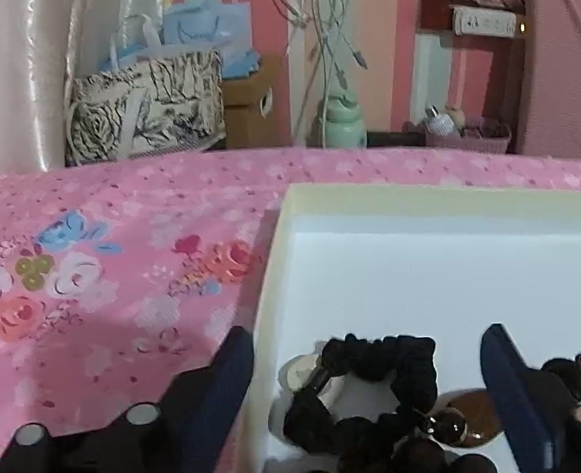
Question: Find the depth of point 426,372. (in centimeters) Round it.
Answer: That's 15 centimeters.

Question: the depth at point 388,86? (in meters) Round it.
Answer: 0.91 meters, roughly.

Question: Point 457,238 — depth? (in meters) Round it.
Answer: 0.24 meters from the camera.

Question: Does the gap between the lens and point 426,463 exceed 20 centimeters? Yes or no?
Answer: no

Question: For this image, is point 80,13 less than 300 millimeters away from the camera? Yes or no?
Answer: no

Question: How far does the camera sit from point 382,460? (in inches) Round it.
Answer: The camera is 5 inches from point 382,460.

